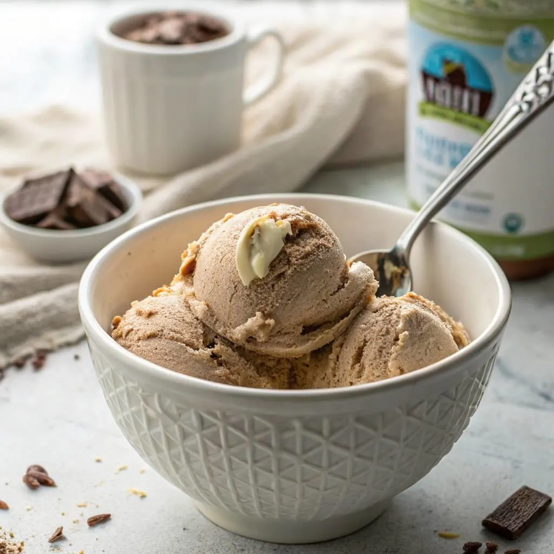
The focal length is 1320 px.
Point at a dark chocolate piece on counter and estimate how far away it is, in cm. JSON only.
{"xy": [517, 513], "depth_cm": 46.9}
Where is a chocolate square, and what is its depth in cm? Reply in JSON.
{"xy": [38, 197], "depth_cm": 62.4}
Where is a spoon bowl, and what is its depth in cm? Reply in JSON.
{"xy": [388, 271], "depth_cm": 50.3}
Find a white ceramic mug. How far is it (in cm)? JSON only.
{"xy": [176, 96], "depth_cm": 66.4}
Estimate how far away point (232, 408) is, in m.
0.405
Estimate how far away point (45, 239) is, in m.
0.603
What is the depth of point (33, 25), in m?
0.897
